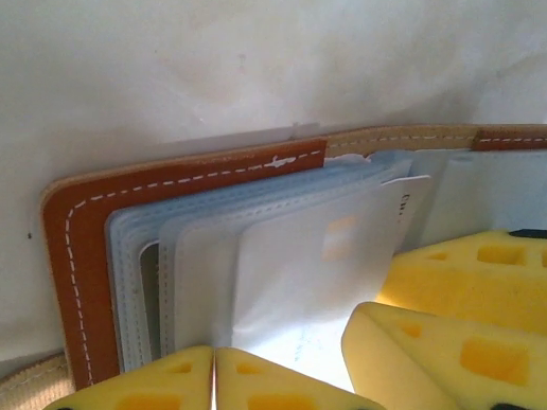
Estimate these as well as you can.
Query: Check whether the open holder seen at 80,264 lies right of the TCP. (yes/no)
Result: no
